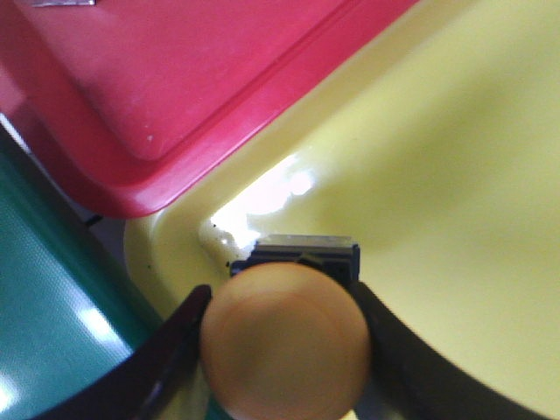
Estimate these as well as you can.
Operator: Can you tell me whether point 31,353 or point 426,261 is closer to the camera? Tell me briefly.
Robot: Point 31,353, by the look of it.
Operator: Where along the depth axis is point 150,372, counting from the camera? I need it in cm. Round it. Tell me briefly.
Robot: Close to 7 centimetres.
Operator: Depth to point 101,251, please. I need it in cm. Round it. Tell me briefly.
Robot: 16 centimetres, roughly.
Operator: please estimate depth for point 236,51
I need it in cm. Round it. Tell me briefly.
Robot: Estimated at 20 centimetres.
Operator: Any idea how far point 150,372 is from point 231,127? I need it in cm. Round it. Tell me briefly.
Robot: Somewhere around 12 centimetres.
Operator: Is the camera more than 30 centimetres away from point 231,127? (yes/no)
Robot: no
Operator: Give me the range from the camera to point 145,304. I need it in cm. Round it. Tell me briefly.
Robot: The depth is 16 centimetres.
